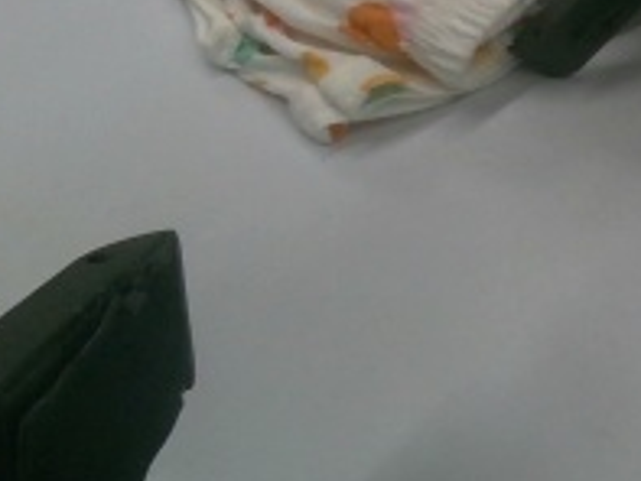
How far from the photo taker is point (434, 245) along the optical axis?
18.2cm

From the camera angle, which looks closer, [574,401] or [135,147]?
[574,401]

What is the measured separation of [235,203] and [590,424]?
0.109 meters

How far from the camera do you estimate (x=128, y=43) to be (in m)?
0.259

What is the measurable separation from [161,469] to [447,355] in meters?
0.064

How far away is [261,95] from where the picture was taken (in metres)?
0.233

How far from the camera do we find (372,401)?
0.508ft

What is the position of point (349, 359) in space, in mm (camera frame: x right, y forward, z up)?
(7, 162, -27)

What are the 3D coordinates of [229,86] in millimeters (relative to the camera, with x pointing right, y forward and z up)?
(-29, 238, 51)

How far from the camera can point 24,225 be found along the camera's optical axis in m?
0.203

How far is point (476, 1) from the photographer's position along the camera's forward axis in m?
0.204

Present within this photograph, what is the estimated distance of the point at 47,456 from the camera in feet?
0.226

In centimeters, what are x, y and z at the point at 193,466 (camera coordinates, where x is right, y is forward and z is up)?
(-2.5, 15.0, -4.6)

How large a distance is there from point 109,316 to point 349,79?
0.140 metres

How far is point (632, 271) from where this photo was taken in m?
0.169

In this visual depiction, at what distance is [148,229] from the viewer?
7.77 inches

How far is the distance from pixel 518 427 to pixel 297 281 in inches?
2.55

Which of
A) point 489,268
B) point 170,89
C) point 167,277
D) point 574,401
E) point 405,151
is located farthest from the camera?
point 170,89

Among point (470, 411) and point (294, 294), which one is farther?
point (294, 294)

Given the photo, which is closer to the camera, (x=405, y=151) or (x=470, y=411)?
(x=470, y=411)

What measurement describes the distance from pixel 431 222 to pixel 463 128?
0.133 ft

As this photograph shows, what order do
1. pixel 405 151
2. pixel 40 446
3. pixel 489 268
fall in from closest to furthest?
pixel 40 446
pixel 489 268
pixel 405 151

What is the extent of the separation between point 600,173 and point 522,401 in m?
0.078
